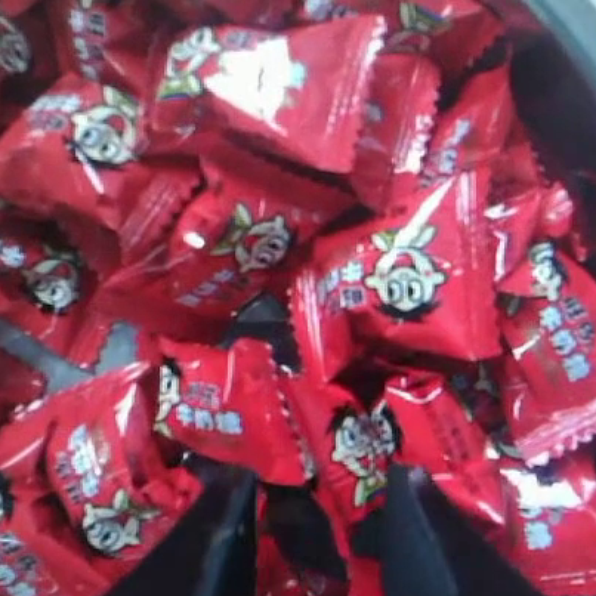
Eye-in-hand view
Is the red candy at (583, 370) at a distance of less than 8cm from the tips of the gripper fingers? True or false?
true
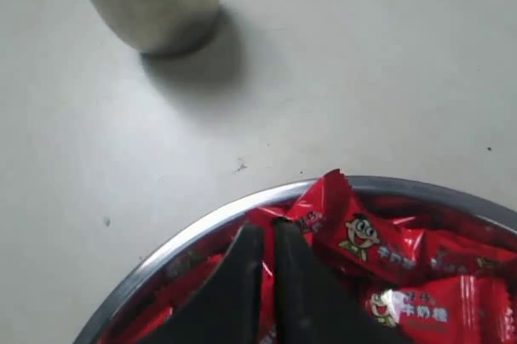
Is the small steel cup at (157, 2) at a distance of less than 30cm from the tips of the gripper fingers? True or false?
true
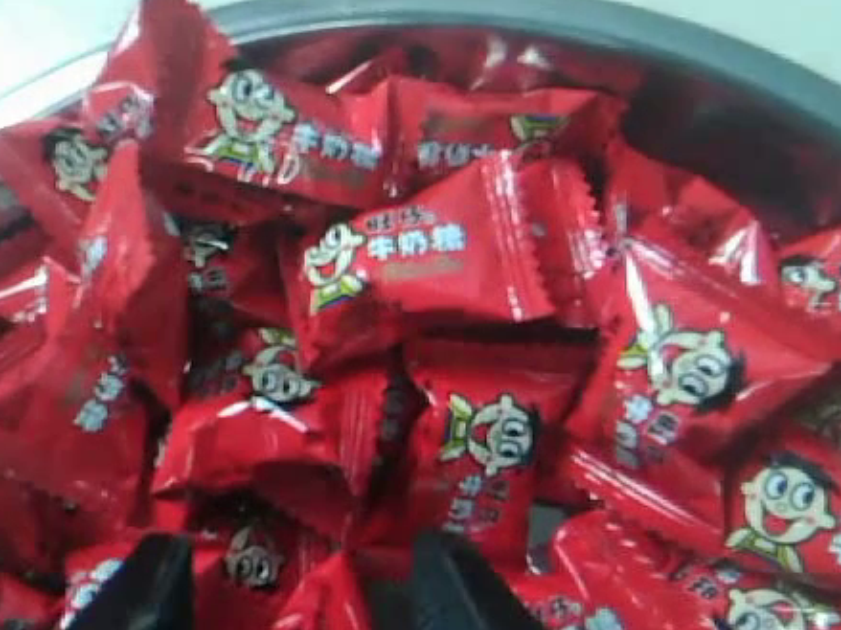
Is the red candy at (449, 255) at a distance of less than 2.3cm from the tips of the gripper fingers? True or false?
false
